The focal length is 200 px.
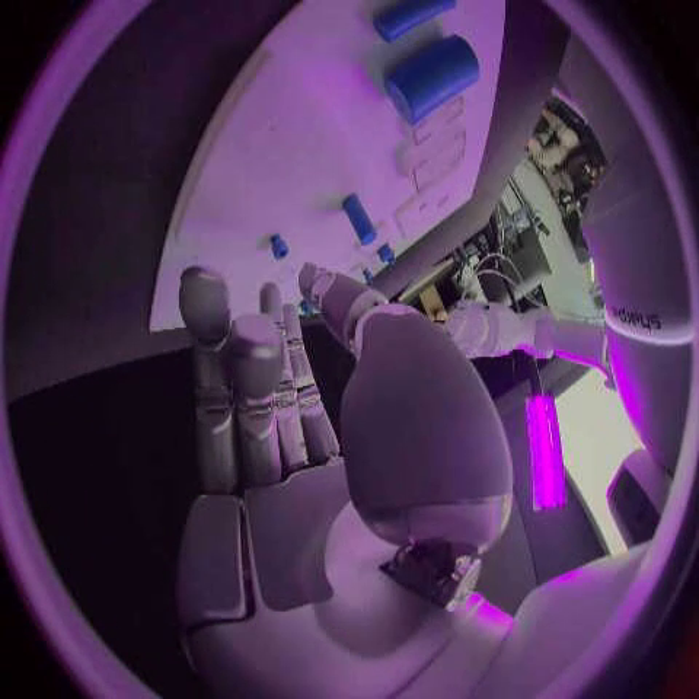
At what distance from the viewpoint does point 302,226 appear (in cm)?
17.6

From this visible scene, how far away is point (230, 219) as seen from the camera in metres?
0.119

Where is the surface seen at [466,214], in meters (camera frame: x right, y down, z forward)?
(0.311, -0.273, 0.399)

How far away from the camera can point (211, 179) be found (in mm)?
86

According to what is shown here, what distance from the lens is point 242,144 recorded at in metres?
0.081

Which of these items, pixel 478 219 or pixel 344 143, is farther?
pixel 478 219

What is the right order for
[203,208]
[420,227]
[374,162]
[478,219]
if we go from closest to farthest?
[203,208]
[374,162]
[420,227]
[478,219]

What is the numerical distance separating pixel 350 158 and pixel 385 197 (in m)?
0.084

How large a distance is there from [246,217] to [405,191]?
19.0cm

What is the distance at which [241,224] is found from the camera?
13.0 centimetres

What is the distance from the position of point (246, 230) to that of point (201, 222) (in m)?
0.041

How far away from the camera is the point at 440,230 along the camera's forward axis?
404 millimetres

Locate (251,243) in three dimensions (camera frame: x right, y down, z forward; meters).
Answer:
(-0.085, -0.075, 0.154)

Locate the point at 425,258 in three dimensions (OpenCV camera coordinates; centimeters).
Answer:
(25.0, -22.2, 55.1)

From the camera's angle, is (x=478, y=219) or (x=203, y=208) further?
(x=478, y=219)

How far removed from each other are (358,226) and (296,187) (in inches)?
2.32

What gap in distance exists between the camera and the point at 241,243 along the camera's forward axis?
0.147 meters

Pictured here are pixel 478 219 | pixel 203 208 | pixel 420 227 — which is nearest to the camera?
pixel 203 208

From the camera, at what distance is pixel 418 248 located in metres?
0.435

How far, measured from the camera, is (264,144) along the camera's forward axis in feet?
0.292

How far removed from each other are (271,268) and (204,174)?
0.125 metres

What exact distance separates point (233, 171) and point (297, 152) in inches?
1.76

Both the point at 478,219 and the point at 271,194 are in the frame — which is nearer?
the point at 271,194
